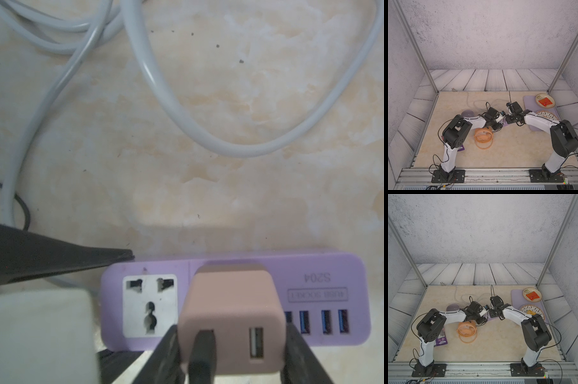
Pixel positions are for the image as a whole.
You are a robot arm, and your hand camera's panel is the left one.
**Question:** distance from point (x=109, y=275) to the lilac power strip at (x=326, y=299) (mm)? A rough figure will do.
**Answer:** Between point (x=109, y=275) and the lilac power strip at (x=326, y=299), the distance is 125 millimetres.

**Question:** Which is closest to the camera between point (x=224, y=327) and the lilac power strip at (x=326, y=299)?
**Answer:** When point (x=224, y=327) and the lilac power strip at (x=326, y=299) are compared by distance to the camera, the closer is point (x=224, y=327).

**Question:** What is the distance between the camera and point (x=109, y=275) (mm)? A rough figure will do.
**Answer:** Looking through the camera, point (x=109, y=275) is about 136 millimetres away.

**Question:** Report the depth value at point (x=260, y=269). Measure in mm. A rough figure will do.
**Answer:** Along the camera's viewing axis, point (x=260, y=269) is 105 millimetres out.

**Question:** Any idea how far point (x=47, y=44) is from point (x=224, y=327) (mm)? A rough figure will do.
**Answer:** A straight line from point (x=47, y=44) to point (x=224, y=327) would be 229 millimetres long.

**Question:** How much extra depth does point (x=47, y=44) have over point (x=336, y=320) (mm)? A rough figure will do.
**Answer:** The distance from the camera to point (x=47, y=44) minus the distance to point (x=336, y=320) comes out to 94 millimetres.

